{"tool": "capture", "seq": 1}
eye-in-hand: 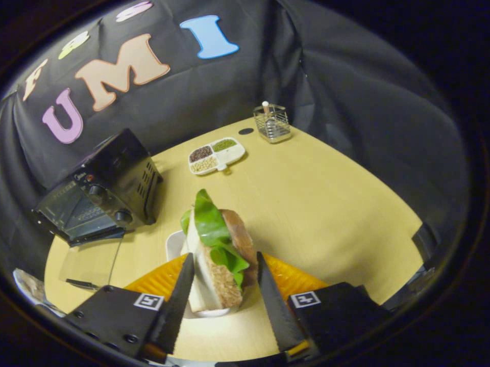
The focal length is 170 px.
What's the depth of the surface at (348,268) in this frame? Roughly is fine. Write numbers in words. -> fifteen centimetres
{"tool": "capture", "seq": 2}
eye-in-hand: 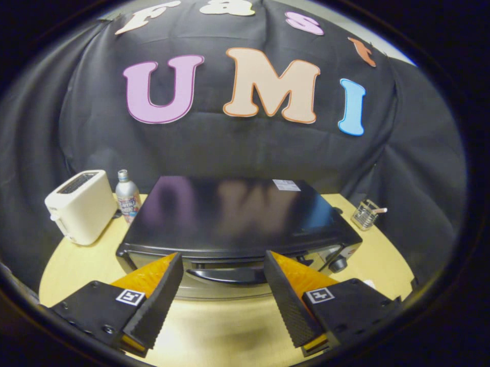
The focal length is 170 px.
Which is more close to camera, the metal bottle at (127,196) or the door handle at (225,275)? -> the door handle
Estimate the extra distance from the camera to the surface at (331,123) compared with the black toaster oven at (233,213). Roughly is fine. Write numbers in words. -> thirty-six centimetres
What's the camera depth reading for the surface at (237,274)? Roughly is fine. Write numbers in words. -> fourteen centimetres
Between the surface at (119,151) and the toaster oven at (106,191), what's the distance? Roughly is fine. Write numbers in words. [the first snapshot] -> twelve centimetres
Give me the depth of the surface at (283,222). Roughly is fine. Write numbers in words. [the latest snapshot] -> twenty-two centimetres
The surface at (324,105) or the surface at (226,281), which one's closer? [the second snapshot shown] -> the surface at (226,281)
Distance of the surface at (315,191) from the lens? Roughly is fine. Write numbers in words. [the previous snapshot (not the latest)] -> twenty-eight centimetres
